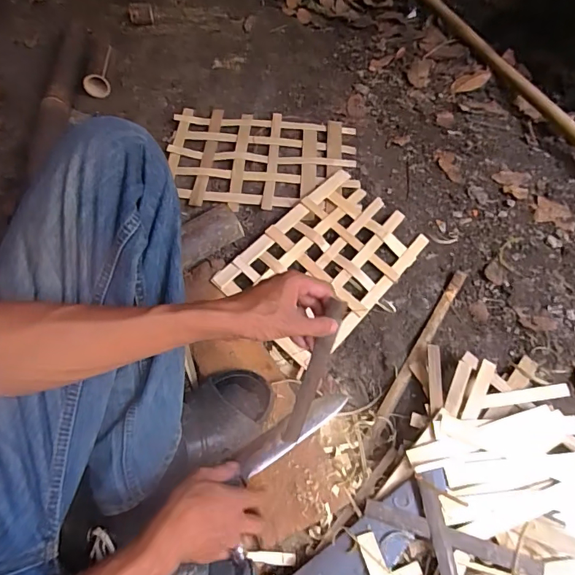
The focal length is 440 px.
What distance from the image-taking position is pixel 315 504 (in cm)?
58.8

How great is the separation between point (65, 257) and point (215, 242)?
0.393 meters

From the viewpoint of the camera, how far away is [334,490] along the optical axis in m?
0.602

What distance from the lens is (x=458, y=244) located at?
83.3 cm

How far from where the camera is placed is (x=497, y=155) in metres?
0.943

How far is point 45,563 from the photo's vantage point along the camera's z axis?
0.381m

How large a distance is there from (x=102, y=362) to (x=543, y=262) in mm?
764

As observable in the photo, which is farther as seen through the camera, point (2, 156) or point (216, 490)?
point (2, 156)

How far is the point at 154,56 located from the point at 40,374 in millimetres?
929

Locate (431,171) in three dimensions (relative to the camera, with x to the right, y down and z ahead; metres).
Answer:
(0.300, -0.242, 0.917)

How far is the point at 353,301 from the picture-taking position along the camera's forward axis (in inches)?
29.79

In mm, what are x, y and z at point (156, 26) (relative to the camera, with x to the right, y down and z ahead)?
(-330, -658, 1078)

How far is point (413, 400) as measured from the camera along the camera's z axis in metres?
0.698

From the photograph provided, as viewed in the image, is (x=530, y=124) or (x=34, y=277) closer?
(x=34, y=277)

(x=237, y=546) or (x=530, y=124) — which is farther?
(x=530, y=124)

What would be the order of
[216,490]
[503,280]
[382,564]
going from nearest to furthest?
[216,490] < [382,564] < [503,280]

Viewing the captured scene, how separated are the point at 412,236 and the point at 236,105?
0.486m

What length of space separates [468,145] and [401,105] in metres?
0.191

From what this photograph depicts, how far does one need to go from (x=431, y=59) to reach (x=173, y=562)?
3.911 feet

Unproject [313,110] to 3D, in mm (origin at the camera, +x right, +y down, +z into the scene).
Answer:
(58, -403, 992)

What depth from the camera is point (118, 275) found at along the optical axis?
16.73 inches

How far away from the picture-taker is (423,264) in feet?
2.662

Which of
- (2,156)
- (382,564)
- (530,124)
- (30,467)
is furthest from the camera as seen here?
(530,124)
